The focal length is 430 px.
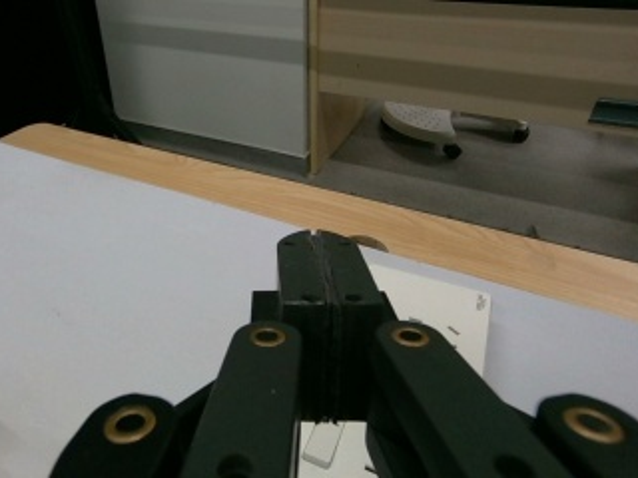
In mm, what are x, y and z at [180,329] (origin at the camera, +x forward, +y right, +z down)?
(300, -99, 65)

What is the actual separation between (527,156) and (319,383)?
6.518 feet

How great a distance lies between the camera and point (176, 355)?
0.283 m

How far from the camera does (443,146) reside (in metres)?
1.816

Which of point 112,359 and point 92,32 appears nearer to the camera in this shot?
point 112,359

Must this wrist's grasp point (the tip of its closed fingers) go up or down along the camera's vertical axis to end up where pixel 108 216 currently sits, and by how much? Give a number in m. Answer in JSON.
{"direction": "up", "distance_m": 0.029}

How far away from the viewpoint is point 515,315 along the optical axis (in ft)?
1.055

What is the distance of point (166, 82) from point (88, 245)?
4.760ft

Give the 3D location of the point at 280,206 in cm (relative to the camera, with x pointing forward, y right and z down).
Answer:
(46.0, -4.2, -3.5)

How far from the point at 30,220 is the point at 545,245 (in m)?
0.489

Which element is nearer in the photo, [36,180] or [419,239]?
[419,239]

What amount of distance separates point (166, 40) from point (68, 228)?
4.522ft

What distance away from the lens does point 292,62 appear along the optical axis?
1.420 m

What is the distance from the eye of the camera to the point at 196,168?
519 mm

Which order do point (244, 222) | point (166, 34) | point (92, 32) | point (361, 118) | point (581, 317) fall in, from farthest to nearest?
point (361, 118) > point (166, 34) > point (92, 32) > point (244, 222) > point (581, 317)

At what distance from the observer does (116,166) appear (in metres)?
0.519

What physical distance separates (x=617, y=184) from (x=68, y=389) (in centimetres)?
192.0

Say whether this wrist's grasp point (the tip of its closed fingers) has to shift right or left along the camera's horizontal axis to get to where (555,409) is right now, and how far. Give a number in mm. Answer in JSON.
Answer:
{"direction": "right", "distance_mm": 34}

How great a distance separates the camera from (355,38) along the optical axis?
1349 mm

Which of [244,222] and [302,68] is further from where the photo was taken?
[302,68]

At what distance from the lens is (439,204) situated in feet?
5.122

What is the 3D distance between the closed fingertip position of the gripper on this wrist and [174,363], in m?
0.205

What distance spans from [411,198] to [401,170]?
20.0cm

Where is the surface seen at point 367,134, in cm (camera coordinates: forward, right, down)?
(197.8, 21.3, -47.0)

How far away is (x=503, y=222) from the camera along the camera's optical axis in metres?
1.488

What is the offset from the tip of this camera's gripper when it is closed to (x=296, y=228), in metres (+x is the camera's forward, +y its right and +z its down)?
(0.282, -0.019, -0.016)

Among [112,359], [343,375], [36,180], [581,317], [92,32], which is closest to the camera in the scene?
[343,375]
